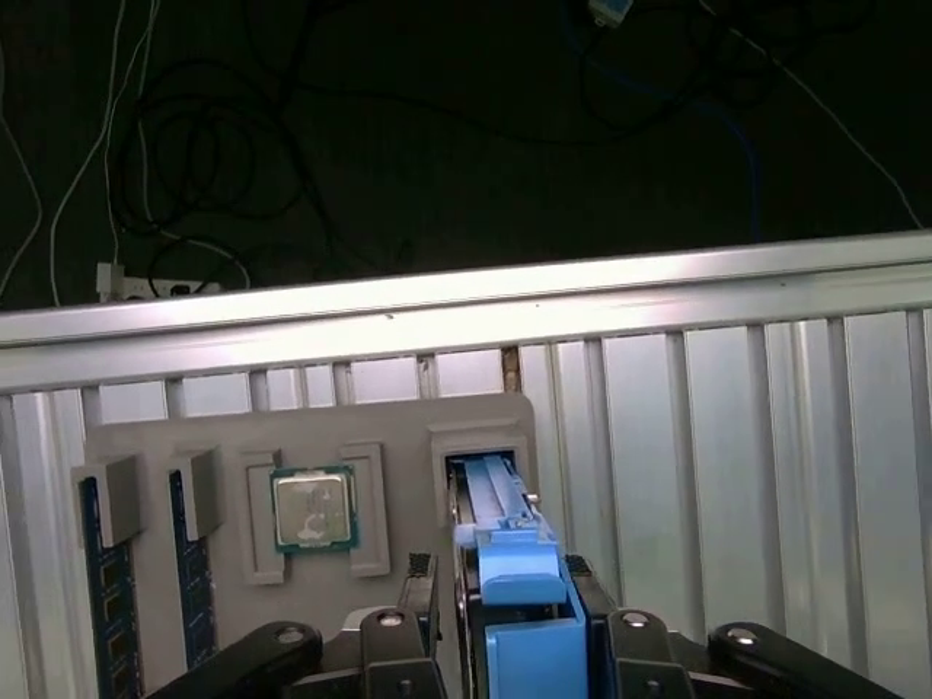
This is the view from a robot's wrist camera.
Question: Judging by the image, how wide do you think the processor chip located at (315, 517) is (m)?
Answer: 0.03

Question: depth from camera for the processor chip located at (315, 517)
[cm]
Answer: 25

